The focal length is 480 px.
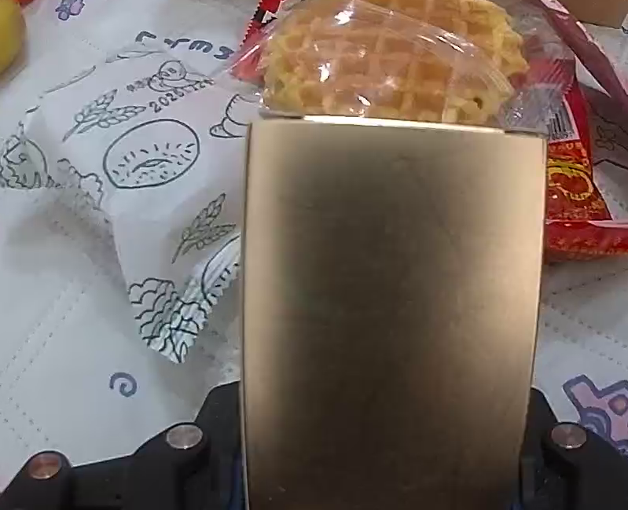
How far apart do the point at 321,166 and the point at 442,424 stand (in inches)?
1.78

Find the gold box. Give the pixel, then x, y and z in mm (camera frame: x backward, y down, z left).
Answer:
[388,362], at (-72, 17, -11)

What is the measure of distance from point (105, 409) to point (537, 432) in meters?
0.114

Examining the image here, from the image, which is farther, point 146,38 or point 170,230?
point 146,38

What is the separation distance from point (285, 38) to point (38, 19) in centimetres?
16.4

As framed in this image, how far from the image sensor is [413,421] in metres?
0.071

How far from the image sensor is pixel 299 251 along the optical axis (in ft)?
0.246

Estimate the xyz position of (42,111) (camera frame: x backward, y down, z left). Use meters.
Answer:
(-0.118, -0.039, 0.079)

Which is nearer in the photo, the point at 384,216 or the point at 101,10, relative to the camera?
the point at 384,216

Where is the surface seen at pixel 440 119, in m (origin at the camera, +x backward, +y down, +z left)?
(-0.132, -0.039, -0.036)

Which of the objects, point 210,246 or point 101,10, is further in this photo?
point 101,10

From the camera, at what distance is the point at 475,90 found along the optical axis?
5.27 inches

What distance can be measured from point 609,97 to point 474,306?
0.178 meters

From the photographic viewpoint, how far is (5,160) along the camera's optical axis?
0.410ft

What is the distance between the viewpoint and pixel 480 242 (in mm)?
73

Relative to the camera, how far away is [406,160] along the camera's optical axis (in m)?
0.075

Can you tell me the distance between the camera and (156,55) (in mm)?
145

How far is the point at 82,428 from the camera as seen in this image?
125 mm
